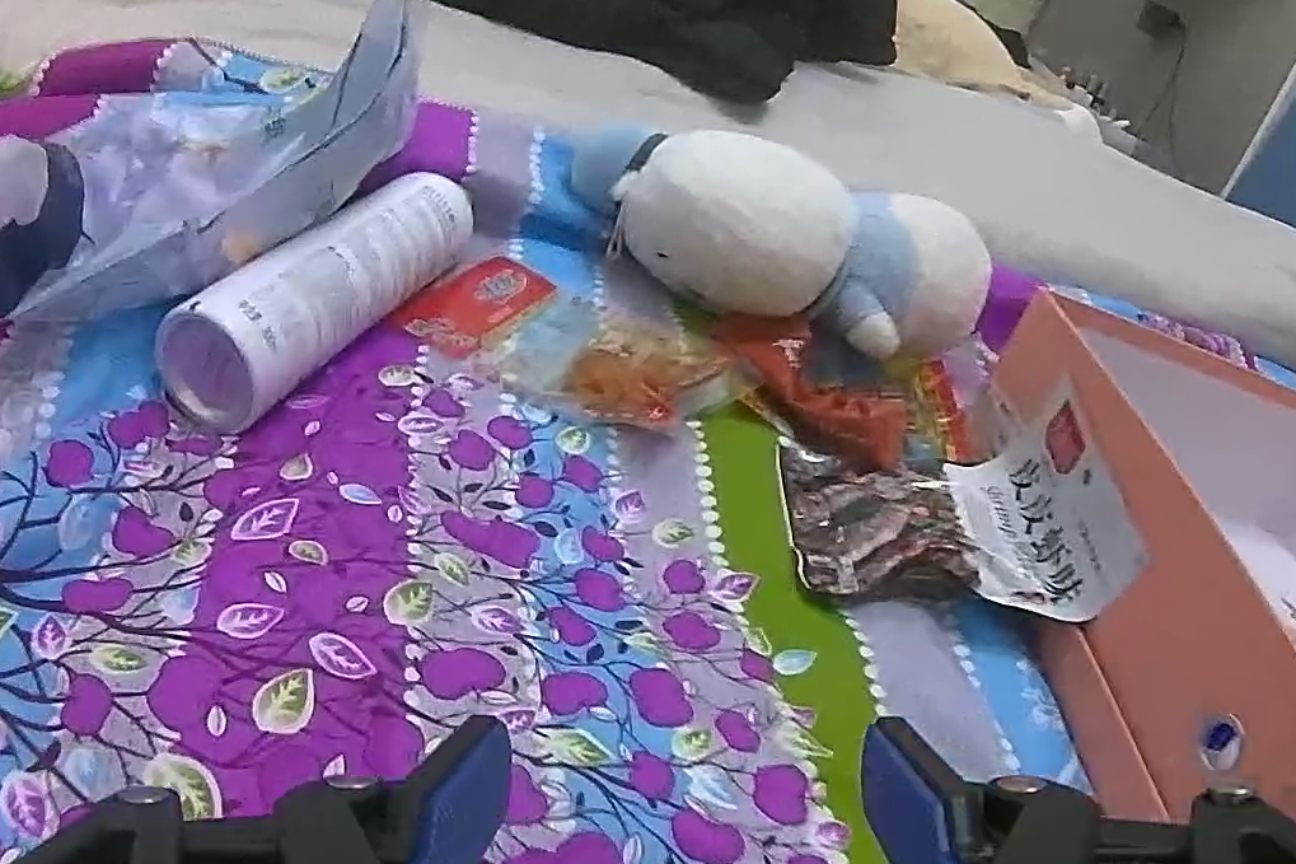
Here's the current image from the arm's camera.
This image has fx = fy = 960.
Prompt: Camera distance of the white-blue plush toy in metres? Digits only.
Response: 0.508

Prompt: Next: overall length of the white-blue plush toy. [metres] Digits only.
Response: 0.264

